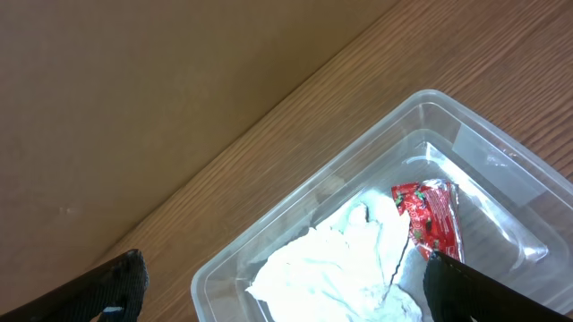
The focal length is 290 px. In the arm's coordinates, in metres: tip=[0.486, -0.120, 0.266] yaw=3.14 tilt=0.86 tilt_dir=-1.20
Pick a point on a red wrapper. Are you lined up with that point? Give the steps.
Red wrapper: pixel (426, 199)
Going straight down, the gripper lands at: (375, 268)
Offset right in the picture ≈ 0.059 m
Offset up in the picture ≈ 0.069 m
Picture right, in the arm's axes = (cos(yaw), sin(yaw)) = (cos(3.14), sin(3.14)) = (-1.000, 0.002)
Picture up, in the arm's axes = (-sin(yaw), cos(yaw)) = (-0.002, -1.000)
Move = offset right × picture right + offset up × picture up = 0.059 × (-1.000, 0.002) + 0.069 × (-0.002, -1.000) = (-0.059, -0.069) m
Target = tip + move = (0.486, -0.120) + (-0.059, -0.069) = (0.427, -0.189) m
Length of the move = √((-0.059)² + (-0.069)²) = 0.091 m
Lined up (within 0.02 m)? 0.091 ≥ 0.02, so no
